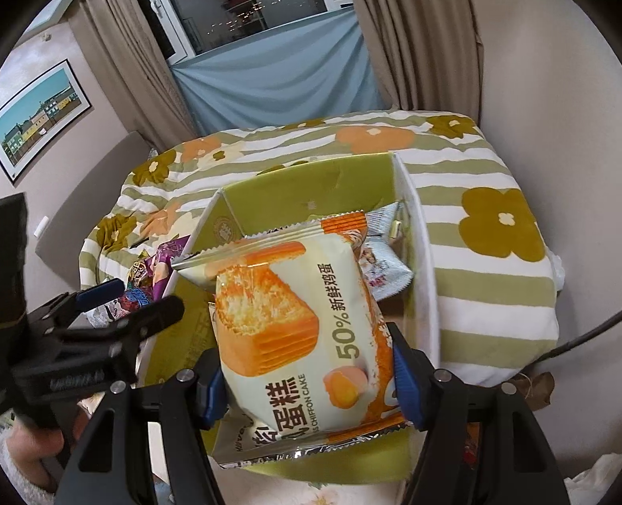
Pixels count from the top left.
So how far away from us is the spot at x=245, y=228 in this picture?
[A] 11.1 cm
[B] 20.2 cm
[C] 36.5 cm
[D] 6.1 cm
[C] 36.5 cm
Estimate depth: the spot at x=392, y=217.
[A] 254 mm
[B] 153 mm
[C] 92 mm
[A] 254 mm
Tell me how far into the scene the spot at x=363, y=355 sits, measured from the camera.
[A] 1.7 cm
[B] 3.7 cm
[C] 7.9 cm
[C] 7.9 cm
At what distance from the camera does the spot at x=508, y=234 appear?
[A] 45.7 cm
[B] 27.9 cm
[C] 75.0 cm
[A] 45.7 cm
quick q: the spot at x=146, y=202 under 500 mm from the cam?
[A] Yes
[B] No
[B] No
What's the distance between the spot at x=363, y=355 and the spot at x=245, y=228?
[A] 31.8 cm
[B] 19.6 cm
[A] 31.8 cm
